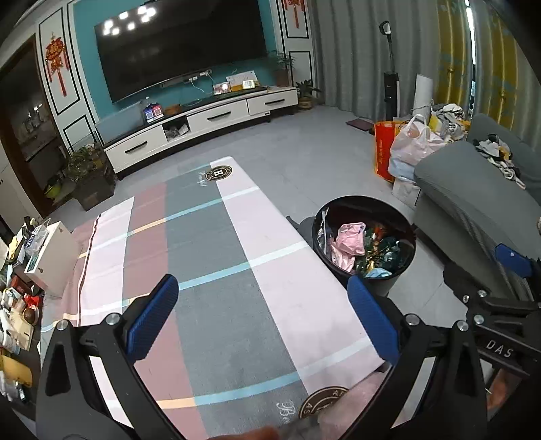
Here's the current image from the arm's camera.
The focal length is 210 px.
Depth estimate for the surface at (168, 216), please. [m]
Estimated at 0.495 meters.
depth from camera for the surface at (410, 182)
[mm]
Around 872 millimeters.
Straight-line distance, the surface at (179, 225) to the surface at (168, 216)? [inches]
Just about 2.2 inches.
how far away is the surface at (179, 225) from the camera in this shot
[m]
About 0.466 meters from the camera.
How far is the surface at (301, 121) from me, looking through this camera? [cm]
Its depth is about 201.1 centimeters.
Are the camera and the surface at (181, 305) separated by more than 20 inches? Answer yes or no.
No
